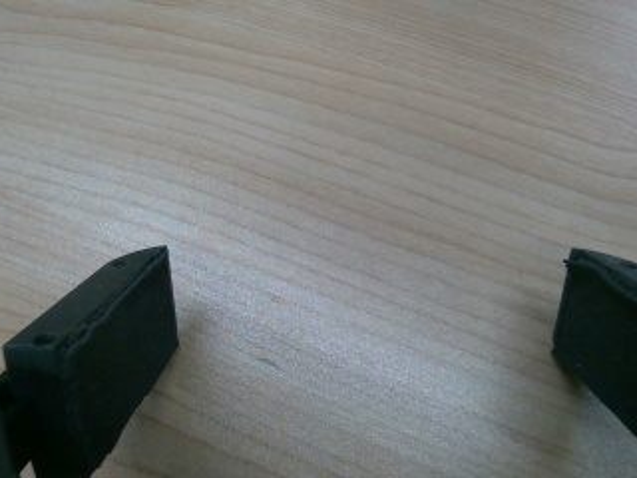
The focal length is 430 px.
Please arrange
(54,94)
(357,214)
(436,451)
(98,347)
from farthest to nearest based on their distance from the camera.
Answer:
1. (54,94)
2. (357,214)
3. (436,451)
4. (98,347)

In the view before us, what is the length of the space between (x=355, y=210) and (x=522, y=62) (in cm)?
7.9

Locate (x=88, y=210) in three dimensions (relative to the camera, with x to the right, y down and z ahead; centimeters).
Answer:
(-6.2, -0.8, 11.6)

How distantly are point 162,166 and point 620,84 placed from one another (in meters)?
0.14

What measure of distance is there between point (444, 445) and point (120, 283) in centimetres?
7.1

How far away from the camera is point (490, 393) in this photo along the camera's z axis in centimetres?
9.3

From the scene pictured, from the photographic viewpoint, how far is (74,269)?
10.8 centimetres

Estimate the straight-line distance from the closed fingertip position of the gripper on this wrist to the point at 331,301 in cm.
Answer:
1.3

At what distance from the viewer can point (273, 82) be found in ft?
0.45

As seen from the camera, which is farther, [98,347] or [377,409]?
[377,409]

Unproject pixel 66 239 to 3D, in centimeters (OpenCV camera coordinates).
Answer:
(-6.5, 0.0, 11.2)

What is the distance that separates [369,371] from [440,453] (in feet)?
0.07

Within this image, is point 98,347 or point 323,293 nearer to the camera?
point 98,347

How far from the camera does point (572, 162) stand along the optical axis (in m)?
0.12

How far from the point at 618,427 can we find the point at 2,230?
15.4cm

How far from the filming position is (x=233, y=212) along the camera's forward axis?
0.378ft

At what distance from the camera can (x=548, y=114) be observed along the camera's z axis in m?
0.13

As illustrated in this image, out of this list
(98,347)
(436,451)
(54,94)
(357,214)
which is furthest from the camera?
(54,94)

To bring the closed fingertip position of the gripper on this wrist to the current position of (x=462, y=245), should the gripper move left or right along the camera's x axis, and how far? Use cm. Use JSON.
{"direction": "right", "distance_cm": 2.6}

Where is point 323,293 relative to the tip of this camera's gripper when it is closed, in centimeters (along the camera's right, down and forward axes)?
(-0.9, 0.5, -0.8)

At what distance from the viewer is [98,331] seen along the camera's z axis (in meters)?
0.06

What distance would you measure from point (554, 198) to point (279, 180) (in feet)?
0.24

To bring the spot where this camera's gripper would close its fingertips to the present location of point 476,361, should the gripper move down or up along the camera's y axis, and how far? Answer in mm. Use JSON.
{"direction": "down", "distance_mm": 19}

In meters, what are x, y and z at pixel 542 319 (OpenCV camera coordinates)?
(0.053, 0.019, 0.100)

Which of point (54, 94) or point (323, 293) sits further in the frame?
point (54, 94)

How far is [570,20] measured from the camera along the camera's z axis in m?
0.15

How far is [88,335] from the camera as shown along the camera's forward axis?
60 mm
